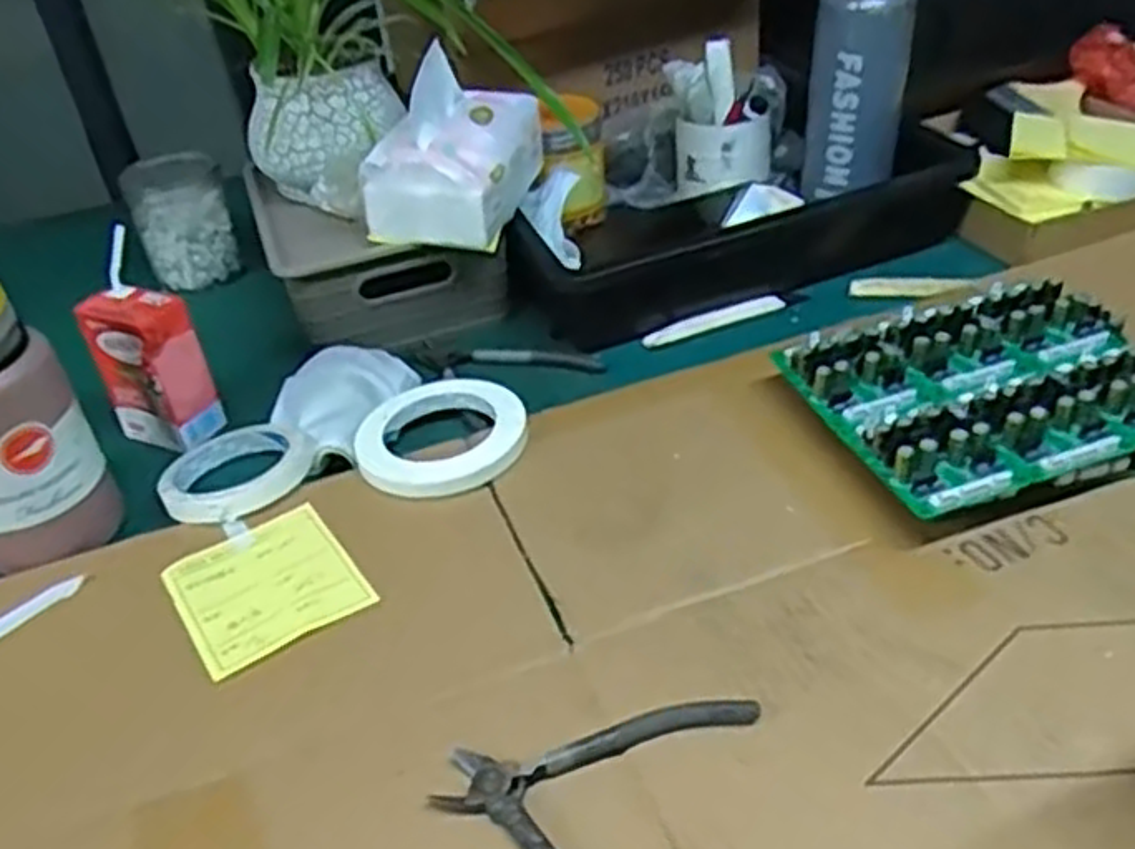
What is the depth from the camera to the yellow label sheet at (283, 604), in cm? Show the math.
Edge pixels: (185, 630), (346, 550)
Actual size across the line of sight ≈ 10.3 cm
Size in pixels = sqrt((346 - 185)^2 + (630 - 550)^2) = 180 px
Focal length ≈ 1020 px
Distance from the camera = focal length * actual size / size in pixels = 1020 * 10.3 / 180 = 58.4 cm
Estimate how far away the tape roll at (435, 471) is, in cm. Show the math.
Edge pixels: (355, 459), (527, 416)
Actual size across the line of sight ≈ 11.7 cm
Size in pixels = sqrt((527 - 355)^2 + (459 - 416)^2) = 177 px
Distance from the camera = focal length * actual size / size in pixels = 1020 * 11.7 / 177 = 67.4 cm
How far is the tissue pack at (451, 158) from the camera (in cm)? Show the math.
Edge pixels: (435, 39), (491, 250)
Actual size across the line of sight ≈ 16.2 cm
Size in pixels = sqrt((491 - 435)^2 + (250 - 39)^2) = 218 px
Distance from the camera = focal length * actual size / size in pixels = 1020 * 16.2 / 218 = 75.8 cm
